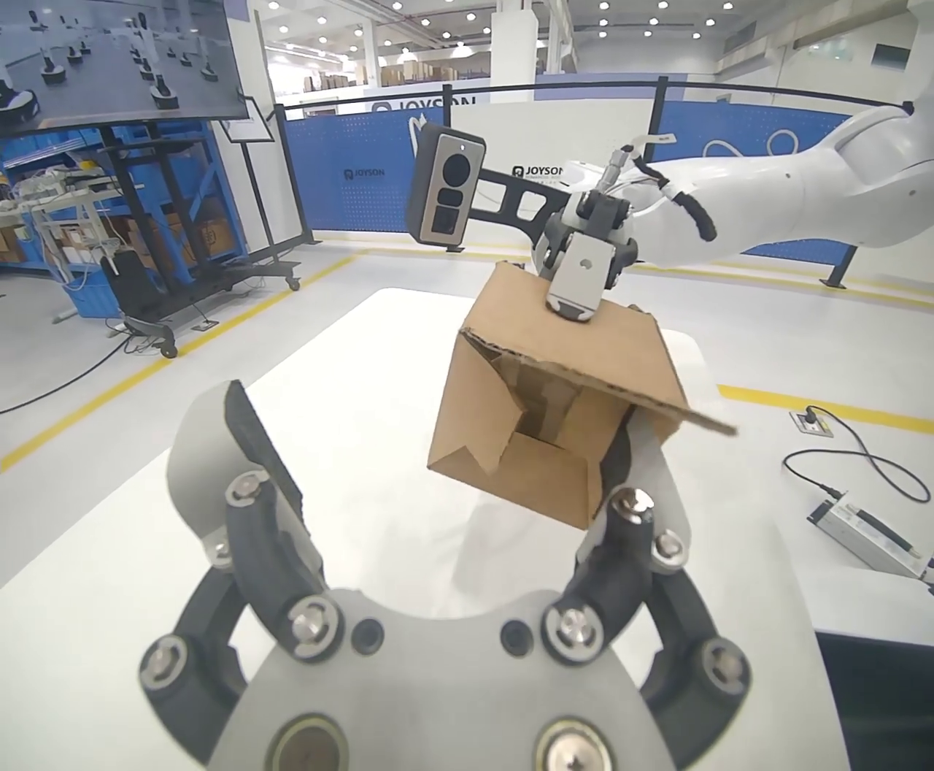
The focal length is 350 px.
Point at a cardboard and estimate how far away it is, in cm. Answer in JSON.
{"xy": [504, 402], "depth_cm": 11.7}
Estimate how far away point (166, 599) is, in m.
0.24
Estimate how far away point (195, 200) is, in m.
2.33
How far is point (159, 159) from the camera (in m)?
1.72
